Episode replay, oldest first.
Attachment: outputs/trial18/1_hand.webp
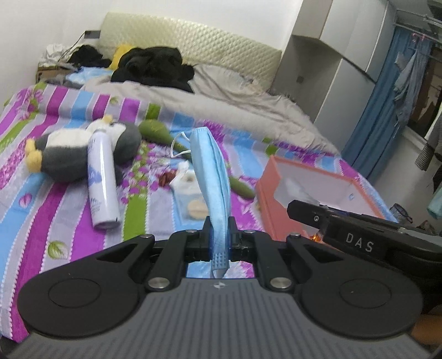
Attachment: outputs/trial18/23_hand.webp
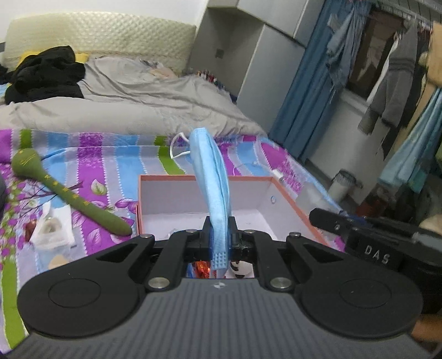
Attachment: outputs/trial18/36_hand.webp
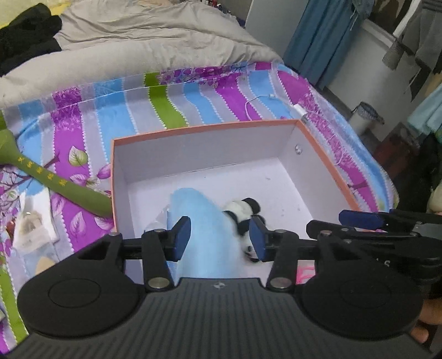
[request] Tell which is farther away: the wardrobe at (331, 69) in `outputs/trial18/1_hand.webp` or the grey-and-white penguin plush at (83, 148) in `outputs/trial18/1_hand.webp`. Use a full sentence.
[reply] Seen from the camera, of the wardrobe at (331, 69) in `outputs/trial18/1_hand.webp` and the grey-and-white penguin plush at (83, 148) in `outputs/trial18/1_hand.webp` the further one is the wardrobe.
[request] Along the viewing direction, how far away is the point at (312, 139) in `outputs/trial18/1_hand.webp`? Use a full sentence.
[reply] The camera is separated from the point at (312, 139) in `outputs/trial18/1_hand.webp` by 98 centimeters.
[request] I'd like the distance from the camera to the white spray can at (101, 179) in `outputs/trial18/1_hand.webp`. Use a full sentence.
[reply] In camera coordinates, the white spray can at (101, 179) in `outputs/trial18/1_hand.webp` has a depth of 35 centimeters.
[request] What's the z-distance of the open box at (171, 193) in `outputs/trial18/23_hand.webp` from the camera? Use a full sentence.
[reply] In camera coordinates, the open box at (171, 193) in `outputs/trial18/23_hand.webp` has a depth of 44 centimeters.
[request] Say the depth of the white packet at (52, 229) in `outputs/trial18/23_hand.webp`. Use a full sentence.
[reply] The distance from the camera to the white packet at (52, 229) in `outputs/trial18/23_hand.webp` is 30 centimeters.
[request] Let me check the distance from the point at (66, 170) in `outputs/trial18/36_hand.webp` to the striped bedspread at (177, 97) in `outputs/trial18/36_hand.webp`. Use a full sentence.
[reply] The real-world distance between the point at (66, 170) in `outputs/trial18/36_hand.webp` and the striped bedspread at (177, 97) in `outputs/trial18/36_hand.webp` is approximately 33 centimeters.
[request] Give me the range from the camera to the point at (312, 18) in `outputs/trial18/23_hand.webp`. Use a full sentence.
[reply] The z-distance from the camera to the point at (312, 18) in `outputs/trial18/23_hand.webp` is 162 centimeters.
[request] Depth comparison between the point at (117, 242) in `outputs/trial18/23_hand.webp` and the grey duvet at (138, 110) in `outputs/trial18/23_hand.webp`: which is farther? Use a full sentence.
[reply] Depth comparison of the point at (117, 242) in `outputs/trial18/23_hand.webp` and the grey duvet at (138, 110) in `outputs/trial18/23_hand.webp`: the farther is the grey duvet at (138, 110) in `outputs/trial18/23_hand.webp`.
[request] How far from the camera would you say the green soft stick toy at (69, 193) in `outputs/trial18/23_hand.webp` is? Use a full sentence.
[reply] The distance from the camera to the green soft stick toy at (69, 193) in `outputs/trial18/23_hand.webp` is 38 centimeters.
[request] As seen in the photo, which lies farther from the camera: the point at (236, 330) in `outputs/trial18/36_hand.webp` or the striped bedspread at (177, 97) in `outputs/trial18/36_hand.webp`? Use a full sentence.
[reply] Comparing the point at (236, 330) in `outputs/trial18/36_hand.webp` with the striped bedspread at (177, 97) in `outputs/trial18/36_hand.webp`, the object at greater depth is the striped bedspread at (177, 97) in `outputs/trial18/36_hand.webp`.
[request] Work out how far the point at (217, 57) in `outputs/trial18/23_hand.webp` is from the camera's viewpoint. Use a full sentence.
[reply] From the lens, the point at (217, 57) in `outputs/trial18/23_hand.webp` is about 197 centimeters away.
